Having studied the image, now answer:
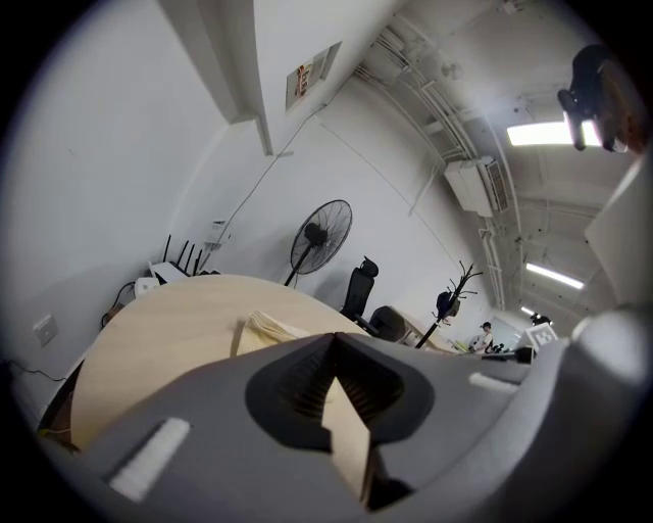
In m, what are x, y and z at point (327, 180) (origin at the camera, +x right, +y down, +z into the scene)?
(-0.029, -0.848, 1.531)

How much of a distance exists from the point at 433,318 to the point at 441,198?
2.340 meters

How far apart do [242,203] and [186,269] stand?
807mm

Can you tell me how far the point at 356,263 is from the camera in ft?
6.262

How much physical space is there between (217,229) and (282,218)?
62.1 cm

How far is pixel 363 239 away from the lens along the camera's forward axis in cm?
184.7

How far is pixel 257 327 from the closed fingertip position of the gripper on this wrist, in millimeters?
274

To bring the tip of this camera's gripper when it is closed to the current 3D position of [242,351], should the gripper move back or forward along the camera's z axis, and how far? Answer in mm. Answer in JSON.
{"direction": "forward", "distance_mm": 158}

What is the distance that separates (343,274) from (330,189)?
1.009m

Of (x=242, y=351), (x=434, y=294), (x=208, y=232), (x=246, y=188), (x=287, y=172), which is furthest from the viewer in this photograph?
(x=434, y=294)

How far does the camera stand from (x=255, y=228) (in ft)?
4.725

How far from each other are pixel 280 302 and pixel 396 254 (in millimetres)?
1872

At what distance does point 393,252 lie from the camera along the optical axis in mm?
2017

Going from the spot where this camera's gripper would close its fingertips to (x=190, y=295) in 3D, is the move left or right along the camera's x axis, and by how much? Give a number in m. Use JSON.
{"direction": "left", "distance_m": 0.354}

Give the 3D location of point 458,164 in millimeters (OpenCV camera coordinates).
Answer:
(1756, -1294, 1522)

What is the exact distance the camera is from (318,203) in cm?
157.8

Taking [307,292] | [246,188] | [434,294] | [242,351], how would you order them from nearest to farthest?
[242,351], [246,188], [307,292], [434,294]

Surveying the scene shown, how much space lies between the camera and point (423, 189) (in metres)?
1.876

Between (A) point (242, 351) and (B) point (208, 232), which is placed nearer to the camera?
(A) point (242, 351)

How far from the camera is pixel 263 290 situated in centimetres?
56.2

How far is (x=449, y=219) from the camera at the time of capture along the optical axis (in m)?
2.171

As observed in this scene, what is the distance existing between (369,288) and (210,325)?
5.185 ft

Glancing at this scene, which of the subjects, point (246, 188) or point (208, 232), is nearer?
point (208, 232)

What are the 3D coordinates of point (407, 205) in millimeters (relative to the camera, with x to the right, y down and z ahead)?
(1056, -733, 1894)

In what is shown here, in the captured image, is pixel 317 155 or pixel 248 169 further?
pixel 317 155

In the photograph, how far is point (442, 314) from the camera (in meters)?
1.323

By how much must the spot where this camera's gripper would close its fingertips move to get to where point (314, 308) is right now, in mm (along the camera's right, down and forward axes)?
(-77, 176, 583)
